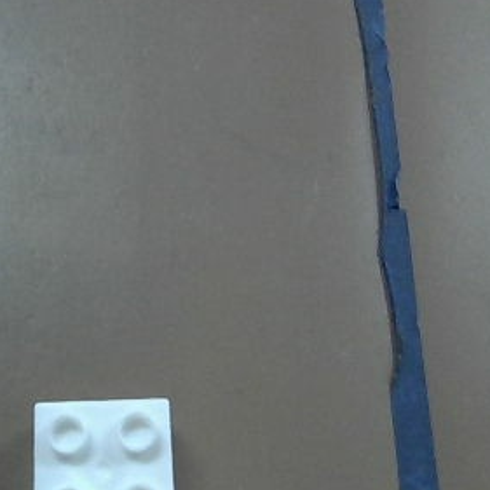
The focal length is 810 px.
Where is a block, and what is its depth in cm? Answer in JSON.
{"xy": [100, 452], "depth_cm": 18.2}
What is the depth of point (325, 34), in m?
0.248
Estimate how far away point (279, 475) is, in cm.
20.2
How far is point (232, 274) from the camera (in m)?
0.220
